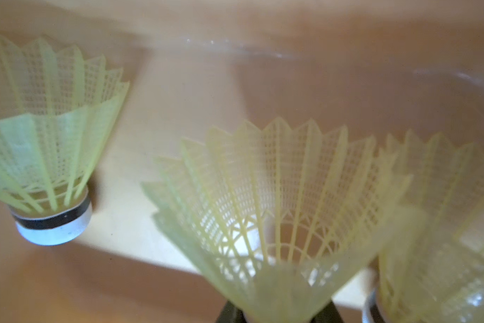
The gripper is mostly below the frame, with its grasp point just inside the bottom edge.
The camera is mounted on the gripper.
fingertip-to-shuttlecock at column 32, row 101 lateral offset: 11.4 cm to the left
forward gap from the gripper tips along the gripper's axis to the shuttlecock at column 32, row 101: 4.6 cm
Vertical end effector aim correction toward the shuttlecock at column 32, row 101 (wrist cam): up
